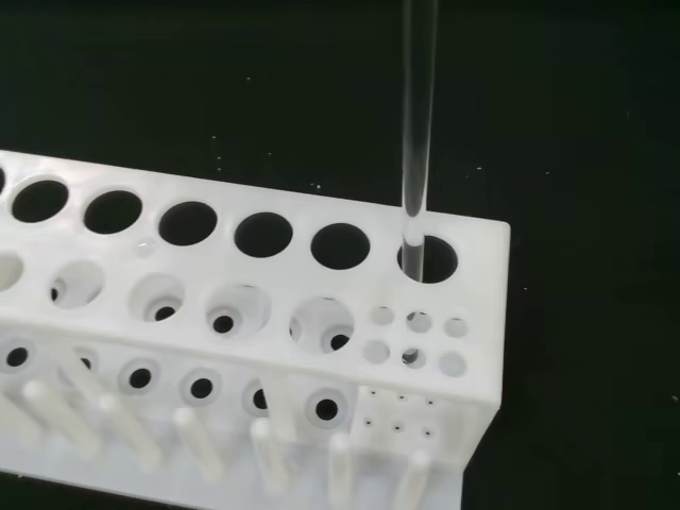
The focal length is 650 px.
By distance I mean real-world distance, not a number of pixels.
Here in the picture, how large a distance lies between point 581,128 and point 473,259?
0.199m

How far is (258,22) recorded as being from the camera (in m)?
0.438

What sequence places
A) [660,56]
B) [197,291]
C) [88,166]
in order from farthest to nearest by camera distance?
[660,56], [88,166], [197,291]

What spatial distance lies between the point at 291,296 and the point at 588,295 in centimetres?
17.3

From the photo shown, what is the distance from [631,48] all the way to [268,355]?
1.135ft

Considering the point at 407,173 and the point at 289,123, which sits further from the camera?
the point at 289,123

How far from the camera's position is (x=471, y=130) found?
0.386 meters

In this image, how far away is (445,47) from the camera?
0.426 metres

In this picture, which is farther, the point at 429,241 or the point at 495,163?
the point at 495,163

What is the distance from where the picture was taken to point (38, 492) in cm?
27.2

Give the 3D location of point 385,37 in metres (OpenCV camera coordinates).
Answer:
(0.028, -0.145, 0.431)

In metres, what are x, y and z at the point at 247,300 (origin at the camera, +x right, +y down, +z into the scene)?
(-0.046, 0.021, 0.308)

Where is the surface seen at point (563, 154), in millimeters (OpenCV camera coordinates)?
(127, -58, 375)

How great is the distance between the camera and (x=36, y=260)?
22.9 centimetres

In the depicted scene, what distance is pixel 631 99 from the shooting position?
400 millimetres

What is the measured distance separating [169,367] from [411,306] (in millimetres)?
132

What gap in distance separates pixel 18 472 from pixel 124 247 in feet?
0.385

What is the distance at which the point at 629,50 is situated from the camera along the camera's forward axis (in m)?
0.424

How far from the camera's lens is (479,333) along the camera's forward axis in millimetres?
215

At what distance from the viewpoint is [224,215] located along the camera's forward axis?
9.46 inches

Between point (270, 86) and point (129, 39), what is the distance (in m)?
0.104

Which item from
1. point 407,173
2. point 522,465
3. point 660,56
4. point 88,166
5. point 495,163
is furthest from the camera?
point 660,56

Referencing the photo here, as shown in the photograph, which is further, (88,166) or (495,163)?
(495,163)
